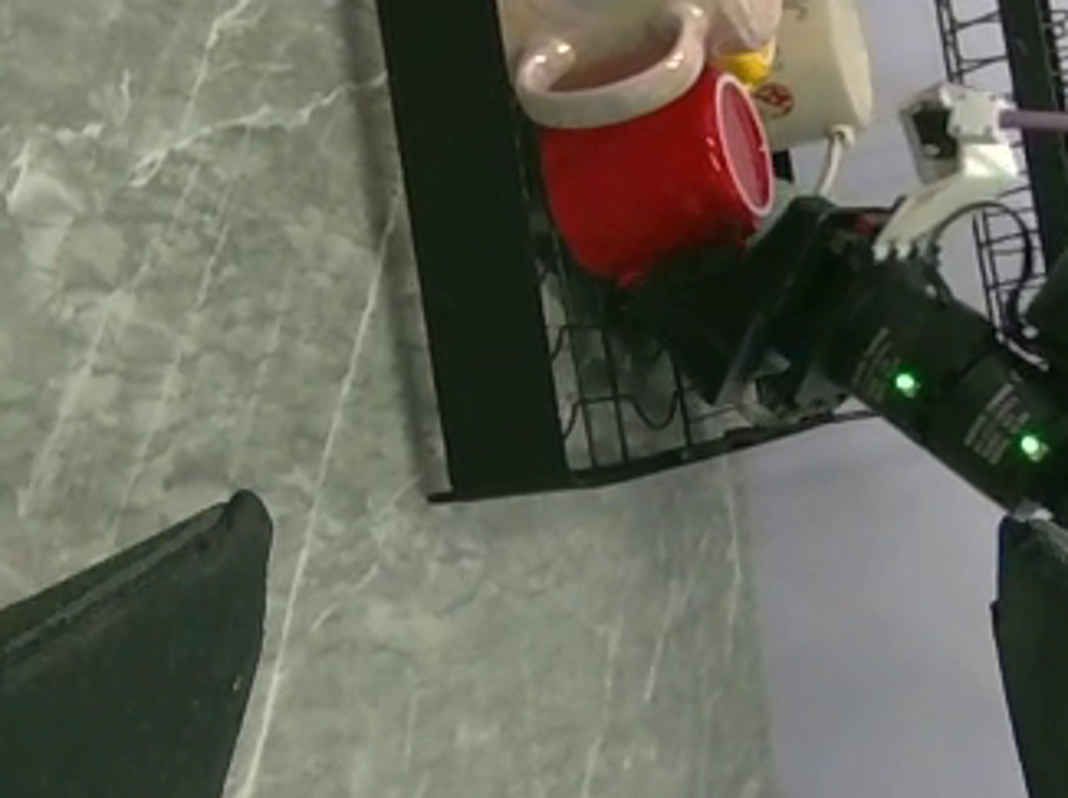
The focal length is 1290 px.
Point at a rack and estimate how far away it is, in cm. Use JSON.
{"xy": [527, 346], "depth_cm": 46.8}
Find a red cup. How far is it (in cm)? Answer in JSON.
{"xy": [665, 182], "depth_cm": 59.5}
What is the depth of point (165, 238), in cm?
39.7
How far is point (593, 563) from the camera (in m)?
0.633
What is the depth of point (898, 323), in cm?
52.2
